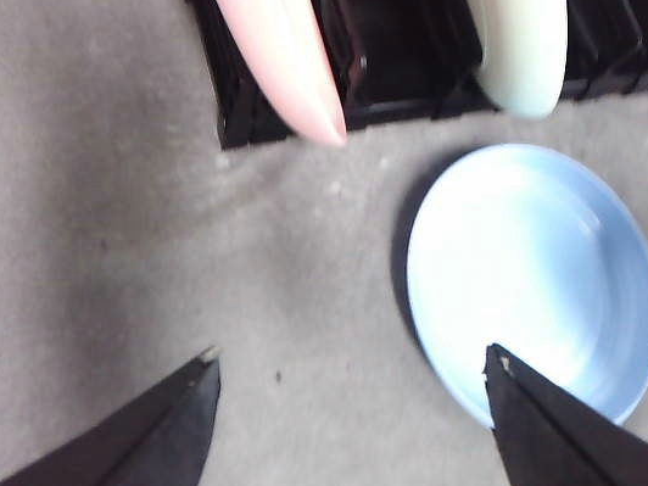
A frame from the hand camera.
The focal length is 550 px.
which direction should the robot hand go, and how much, to face the rack at (381, 23) straight on
(A) right: 19mm, up: 71mm
(B) right: 19mm, down: 71mm
(A)

I'd like the distance from the camera to the rack at (381, 23).
(A) 888mm
(B) 1921mm
(C) 411mm
(D) 4156mm
(C)

